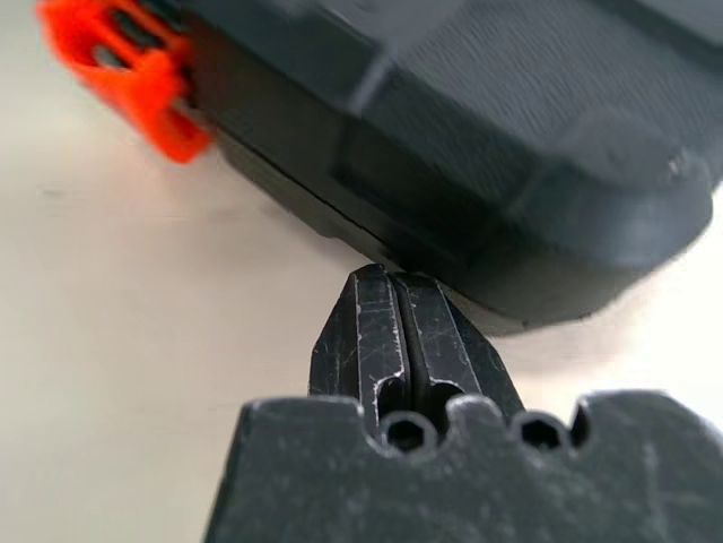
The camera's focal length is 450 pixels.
front-most of point column 103, row 239, the latch located at column 125, row 69 = the latch located at column 125, row 69
nearer to lens (point column 470, row 488 / point column 382, row 62) = point column 470, row 488
point column 162, row 68 z distance from camera = 10 cm
camera depth of point column 188, row 155 = 13 cm
point column 181, row 147 distance from lens = 12 cm
straight-line distance the latch located at column 125, row 69 to point column 188, row 155 = 3 cm
camera-to-point column 36, row 201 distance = 13 cm
